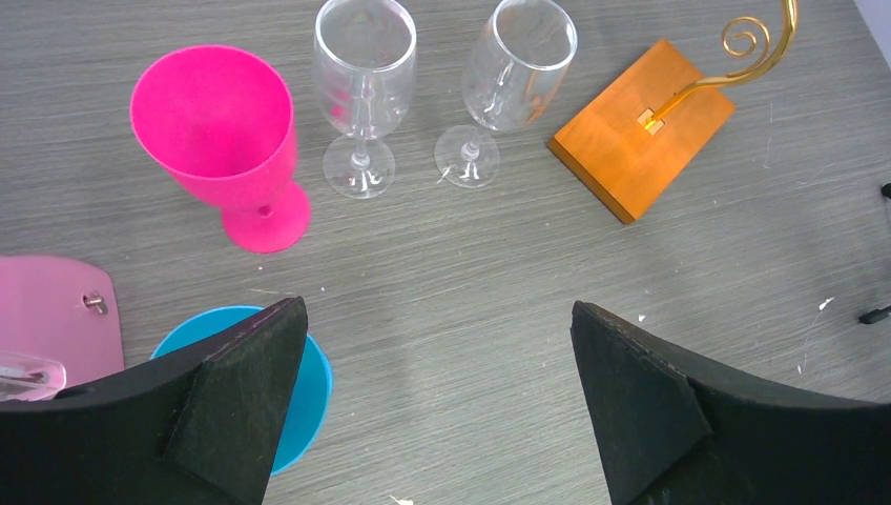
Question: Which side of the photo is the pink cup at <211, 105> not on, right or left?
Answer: right

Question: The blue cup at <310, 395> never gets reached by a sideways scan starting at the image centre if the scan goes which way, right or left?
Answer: right

